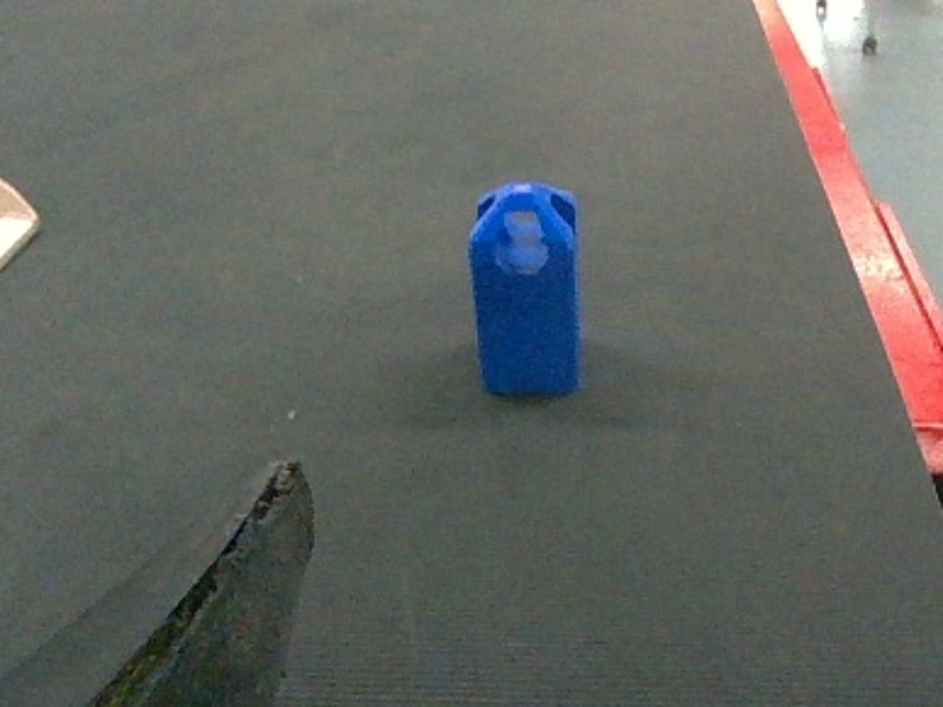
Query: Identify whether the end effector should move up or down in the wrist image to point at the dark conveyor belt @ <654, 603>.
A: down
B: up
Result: A
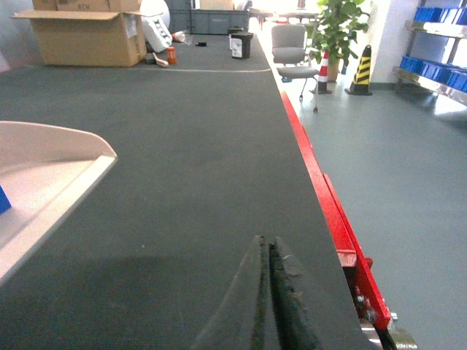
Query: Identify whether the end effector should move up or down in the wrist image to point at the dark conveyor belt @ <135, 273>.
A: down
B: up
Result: A
